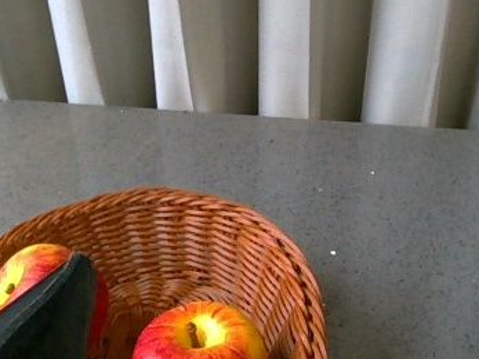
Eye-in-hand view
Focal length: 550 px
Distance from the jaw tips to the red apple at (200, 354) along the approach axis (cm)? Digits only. 11.4
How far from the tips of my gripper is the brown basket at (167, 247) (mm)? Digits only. 342
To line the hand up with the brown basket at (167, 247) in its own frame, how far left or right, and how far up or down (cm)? left: 8.3, then down: 20.7
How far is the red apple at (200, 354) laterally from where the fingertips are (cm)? left: 4.0
